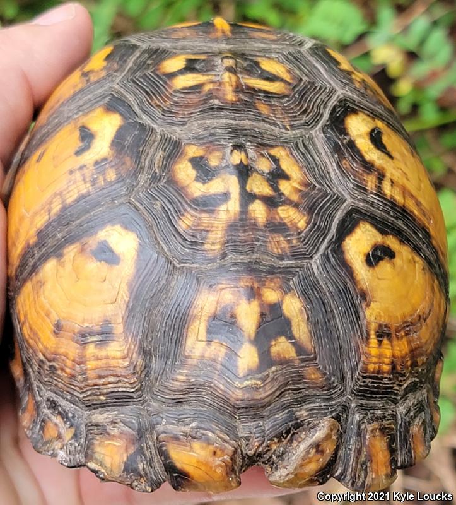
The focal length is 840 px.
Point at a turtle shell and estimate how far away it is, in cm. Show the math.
Pixel: (228, 268)
Endpoints: (140, 37), (307, 484)
Apparent span = √((307 - 140)² + (484 - 37)²) = 477 px
True span ≈ 11.3 cm
Distance from the camera = focal length · true span / apparent span = 840 · 11.3 / 477 = 19.9 cm
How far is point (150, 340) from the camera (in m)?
0.192
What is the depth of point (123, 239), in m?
0.195
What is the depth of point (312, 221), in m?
0.196
